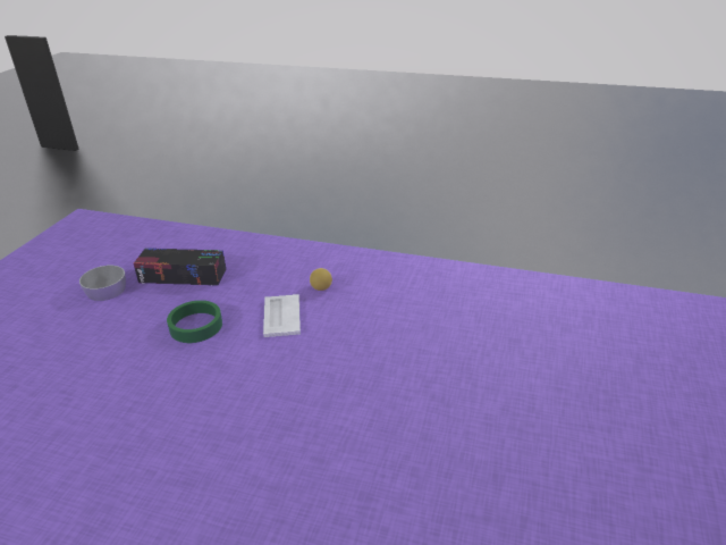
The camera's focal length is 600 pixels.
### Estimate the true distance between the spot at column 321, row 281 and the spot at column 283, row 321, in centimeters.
11

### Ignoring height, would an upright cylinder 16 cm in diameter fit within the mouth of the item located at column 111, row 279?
no

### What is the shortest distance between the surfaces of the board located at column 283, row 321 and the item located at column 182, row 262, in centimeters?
11

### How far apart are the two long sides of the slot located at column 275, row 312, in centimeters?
2

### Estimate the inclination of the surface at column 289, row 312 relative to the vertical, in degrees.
90

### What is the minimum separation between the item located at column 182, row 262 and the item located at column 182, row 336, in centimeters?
8

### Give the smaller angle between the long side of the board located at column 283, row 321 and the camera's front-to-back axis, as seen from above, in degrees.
6

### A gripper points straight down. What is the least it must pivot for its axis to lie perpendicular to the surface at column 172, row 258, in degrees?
1

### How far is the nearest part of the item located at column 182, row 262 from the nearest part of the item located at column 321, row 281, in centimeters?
18

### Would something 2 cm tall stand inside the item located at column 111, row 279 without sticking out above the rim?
yes

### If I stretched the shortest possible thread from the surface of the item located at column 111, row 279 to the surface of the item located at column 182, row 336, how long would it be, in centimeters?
15

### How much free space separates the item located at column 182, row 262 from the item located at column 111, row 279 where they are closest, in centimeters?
2

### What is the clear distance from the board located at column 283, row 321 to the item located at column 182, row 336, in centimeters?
7

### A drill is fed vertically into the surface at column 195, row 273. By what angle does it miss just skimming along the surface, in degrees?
0

